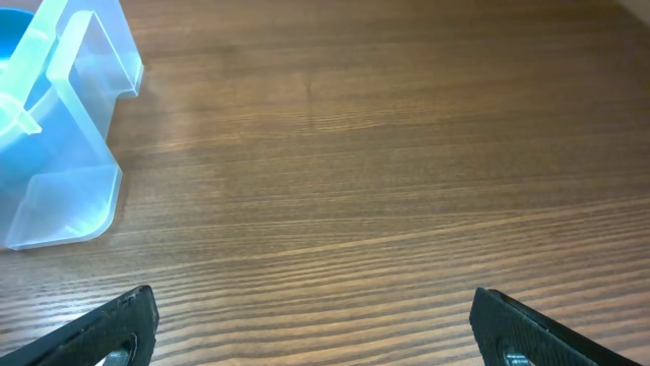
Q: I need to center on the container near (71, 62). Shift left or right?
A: My answer: left.
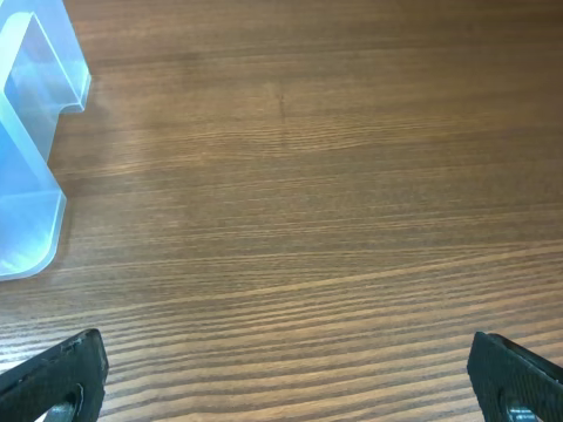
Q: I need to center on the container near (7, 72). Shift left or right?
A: My answer: left.
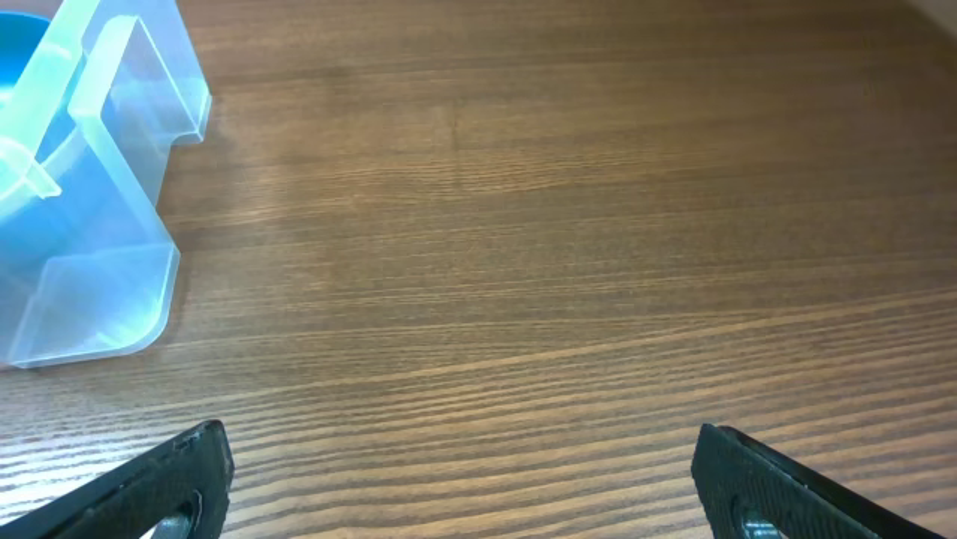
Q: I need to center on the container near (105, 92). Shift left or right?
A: My answer: left.
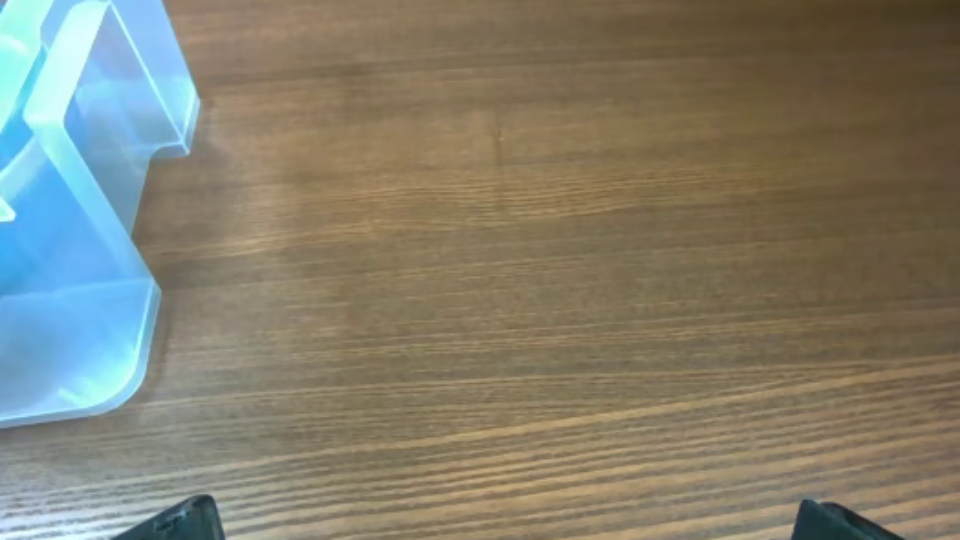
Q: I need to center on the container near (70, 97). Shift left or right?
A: My answer: left.
